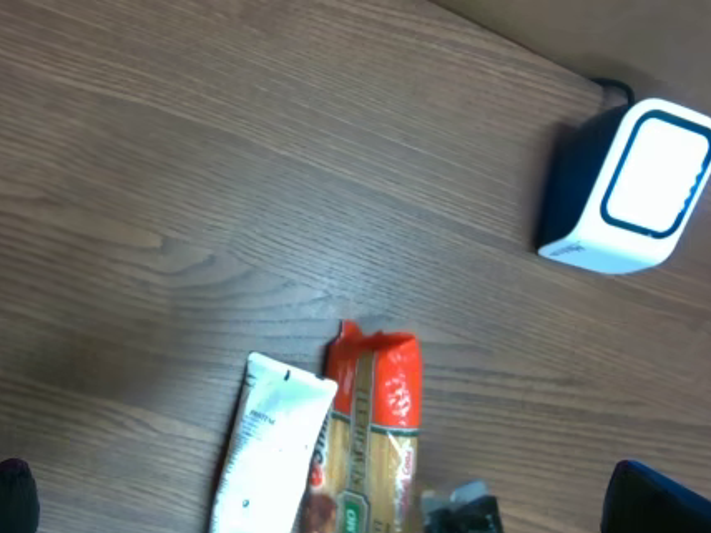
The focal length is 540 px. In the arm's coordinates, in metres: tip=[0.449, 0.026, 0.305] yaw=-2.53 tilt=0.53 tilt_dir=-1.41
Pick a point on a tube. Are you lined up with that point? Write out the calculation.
Tube: pixel (284, 400)
Going straight down, the gripper lands at: (204, 353)
Gap right in the picture ≈ 0.056 m
Gap up in the picture ≈ -0.033 m
Picture right, in the arm's axes = (cos(yaw), sin(yaw)) = (cos(-2.53), sin(-2.53)) = (-0.819, -0.574)
Picture up, in the arm's axes = (-sin(yaw), cos(yaw)) = (0.574, -0.819)
Move = gap right × picture right + gap up × picture up = 0.056 × (-0.819, -0.574) + (-0.033) × (0.574, -0.819) = (-0.065, -0.005) m
Goal = tip + move = (0.449, 0.026) + (-0.065, -0.005) = (0.384, 0.021) m
Distance to move = √((-0.065)² + (-0.005)²) = 0.065 m
Lined up (within 0.02 m)? 0.065 ≥ 0.02, so no
